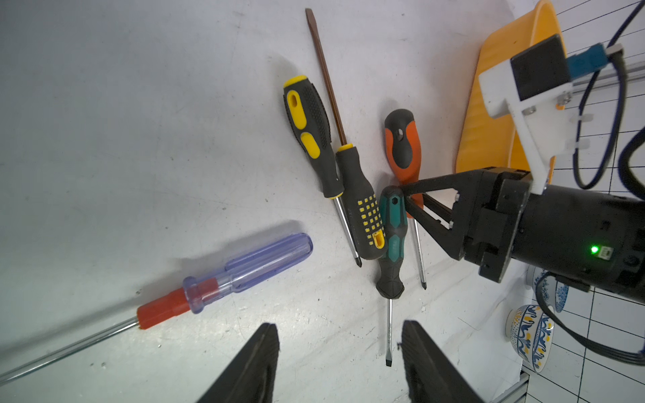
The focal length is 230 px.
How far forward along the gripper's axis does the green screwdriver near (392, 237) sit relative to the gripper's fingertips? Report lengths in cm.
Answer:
11
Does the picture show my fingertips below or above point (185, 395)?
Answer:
above
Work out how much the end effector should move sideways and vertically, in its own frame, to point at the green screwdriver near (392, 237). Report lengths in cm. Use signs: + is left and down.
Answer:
(-6, 3)
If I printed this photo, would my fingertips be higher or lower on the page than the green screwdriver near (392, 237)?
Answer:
lower
